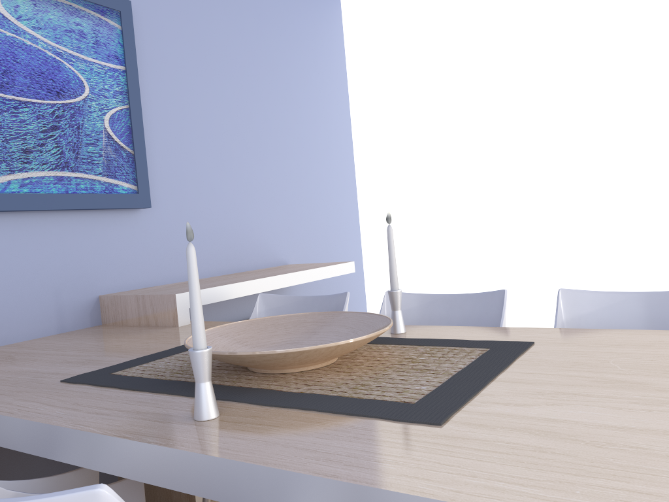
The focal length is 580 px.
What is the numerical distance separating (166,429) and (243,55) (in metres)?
2.66

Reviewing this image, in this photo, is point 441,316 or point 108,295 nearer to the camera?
point 441,316

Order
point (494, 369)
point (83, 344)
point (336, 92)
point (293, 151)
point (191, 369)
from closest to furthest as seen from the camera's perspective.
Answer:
1. point (494, 369)
2. point (191, 369)
3. point (83, 344)
4. point (293, 151)
5. point (336, 92)

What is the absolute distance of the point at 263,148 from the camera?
3.34 metres

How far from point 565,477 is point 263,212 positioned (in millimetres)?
2762

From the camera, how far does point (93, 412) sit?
1122mm

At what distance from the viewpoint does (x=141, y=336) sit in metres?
2.01

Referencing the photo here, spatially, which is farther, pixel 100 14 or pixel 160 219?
pixel 160 219

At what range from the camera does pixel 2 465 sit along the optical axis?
2041mm

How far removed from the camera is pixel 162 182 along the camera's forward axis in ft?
8.88

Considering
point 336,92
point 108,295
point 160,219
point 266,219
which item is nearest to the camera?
point 108,295

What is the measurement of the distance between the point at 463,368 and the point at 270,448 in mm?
495

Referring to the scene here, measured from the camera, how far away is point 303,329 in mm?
1565

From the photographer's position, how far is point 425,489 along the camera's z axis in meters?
0.68

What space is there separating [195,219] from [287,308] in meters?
0.81

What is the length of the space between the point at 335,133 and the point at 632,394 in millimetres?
3264

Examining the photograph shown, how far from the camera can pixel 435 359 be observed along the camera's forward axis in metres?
1.30

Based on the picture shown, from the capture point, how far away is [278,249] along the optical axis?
341cm

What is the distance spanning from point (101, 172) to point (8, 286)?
0.57 meters

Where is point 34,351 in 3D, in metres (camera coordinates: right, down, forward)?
(-0.98, 0.33, 1.89)

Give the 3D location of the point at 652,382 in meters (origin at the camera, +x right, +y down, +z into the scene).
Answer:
(0.55, 0.23, 1.01)

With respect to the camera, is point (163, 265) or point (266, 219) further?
point (266, 219)

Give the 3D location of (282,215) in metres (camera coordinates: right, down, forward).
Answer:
(-0.31, -0.21, 3.46)
